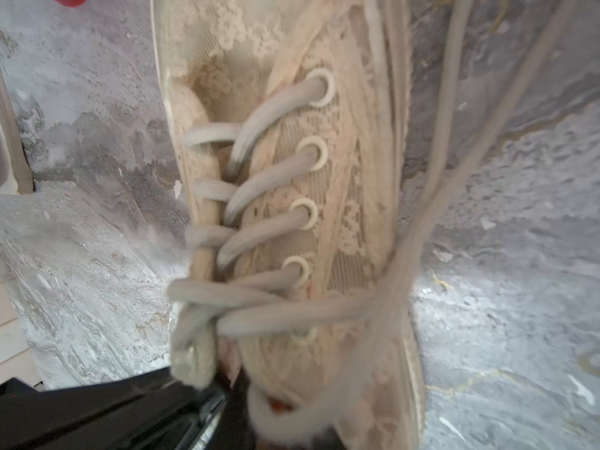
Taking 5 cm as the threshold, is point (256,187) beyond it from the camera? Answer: yep
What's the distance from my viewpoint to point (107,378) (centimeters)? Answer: around 30.5 cm
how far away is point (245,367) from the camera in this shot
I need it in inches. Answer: around 2.8 in
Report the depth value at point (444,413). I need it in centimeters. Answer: around 13.7 cm
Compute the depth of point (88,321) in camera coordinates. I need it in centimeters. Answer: around 28.2 cm
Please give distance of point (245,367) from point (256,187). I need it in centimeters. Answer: around 5.1 cm
